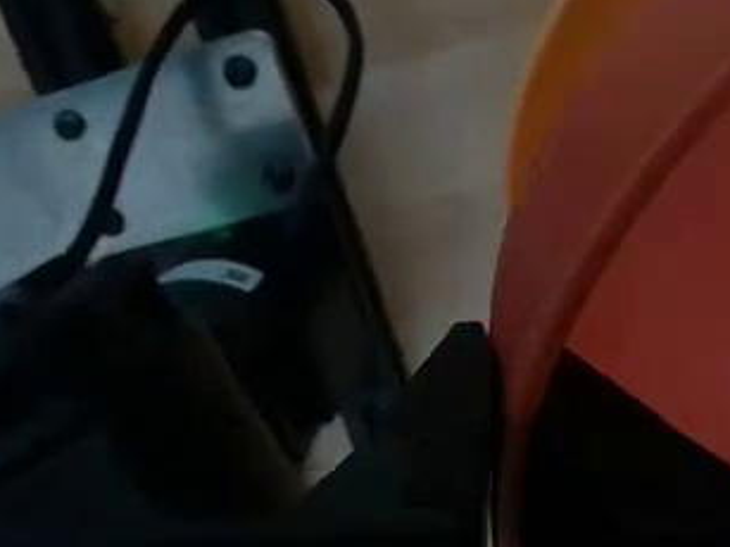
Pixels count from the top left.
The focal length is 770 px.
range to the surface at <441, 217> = 0.219 m
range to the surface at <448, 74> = 0.202 m
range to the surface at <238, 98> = 0.198 m
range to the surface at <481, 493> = 0.062 m
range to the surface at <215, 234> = 0.211 m
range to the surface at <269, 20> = 0.193 m
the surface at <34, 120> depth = 0.198 m
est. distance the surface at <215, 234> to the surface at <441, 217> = 0.063 m
